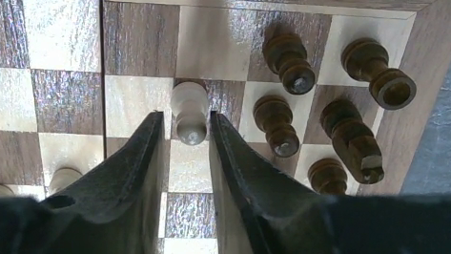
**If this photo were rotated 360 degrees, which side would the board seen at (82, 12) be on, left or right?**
left

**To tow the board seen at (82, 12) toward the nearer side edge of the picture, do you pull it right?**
no

